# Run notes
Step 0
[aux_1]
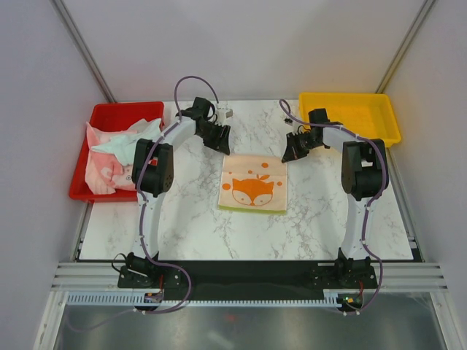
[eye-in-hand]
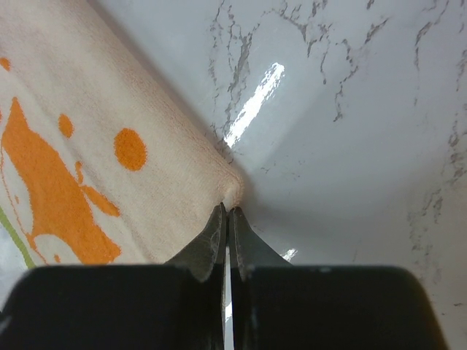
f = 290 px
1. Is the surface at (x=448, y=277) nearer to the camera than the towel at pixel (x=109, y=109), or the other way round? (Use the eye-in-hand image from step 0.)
surface at (x=448, y=277)
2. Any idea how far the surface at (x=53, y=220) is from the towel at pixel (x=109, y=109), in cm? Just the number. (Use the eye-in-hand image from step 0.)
12.0
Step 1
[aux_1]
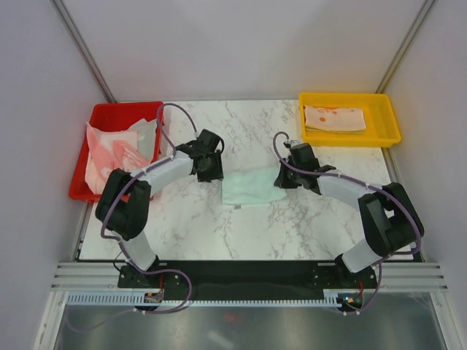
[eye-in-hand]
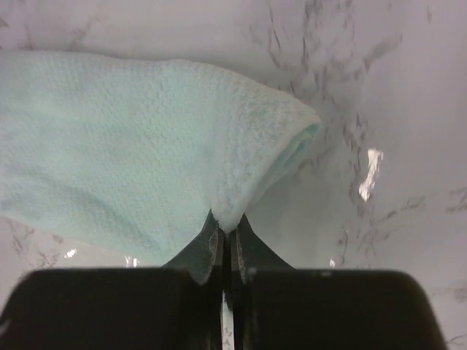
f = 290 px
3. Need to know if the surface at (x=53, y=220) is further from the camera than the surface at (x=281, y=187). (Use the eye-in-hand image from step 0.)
Yep
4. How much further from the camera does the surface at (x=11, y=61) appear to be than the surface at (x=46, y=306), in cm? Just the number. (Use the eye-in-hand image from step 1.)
16.8
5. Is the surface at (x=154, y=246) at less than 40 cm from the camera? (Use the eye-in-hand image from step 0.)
Yep
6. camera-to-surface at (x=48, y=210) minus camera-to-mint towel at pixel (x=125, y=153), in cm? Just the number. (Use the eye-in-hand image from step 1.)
2.9
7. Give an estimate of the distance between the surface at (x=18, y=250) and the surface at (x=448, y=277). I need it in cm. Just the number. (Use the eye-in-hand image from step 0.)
33.7
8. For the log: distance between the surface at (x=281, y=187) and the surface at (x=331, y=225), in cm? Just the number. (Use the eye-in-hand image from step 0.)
2.8
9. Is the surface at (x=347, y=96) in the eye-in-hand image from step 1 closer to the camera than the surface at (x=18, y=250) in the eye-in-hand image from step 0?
Yep
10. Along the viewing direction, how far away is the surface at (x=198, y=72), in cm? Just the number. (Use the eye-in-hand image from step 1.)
15.6
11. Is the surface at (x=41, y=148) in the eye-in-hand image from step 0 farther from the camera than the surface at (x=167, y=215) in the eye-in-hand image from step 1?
Yep
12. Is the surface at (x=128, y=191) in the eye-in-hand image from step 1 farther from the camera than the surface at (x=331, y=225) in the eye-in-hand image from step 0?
Yep
